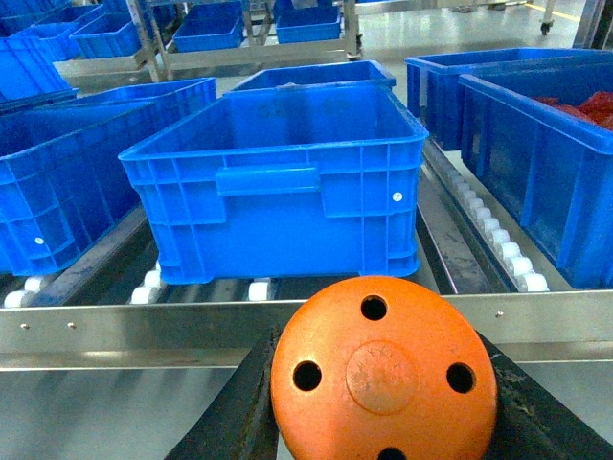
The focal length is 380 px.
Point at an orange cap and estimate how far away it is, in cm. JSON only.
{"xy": [384, 374], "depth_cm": 6.8}
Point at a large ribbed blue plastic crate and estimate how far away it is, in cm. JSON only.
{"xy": [273, 182], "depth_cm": 38.4}
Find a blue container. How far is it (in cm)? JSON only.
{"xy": [435, 72], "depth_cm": 81.4}
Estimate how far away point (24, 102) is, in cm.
104.2
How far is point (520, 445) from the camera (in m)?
0.065
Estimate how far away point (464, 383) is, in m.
0.072
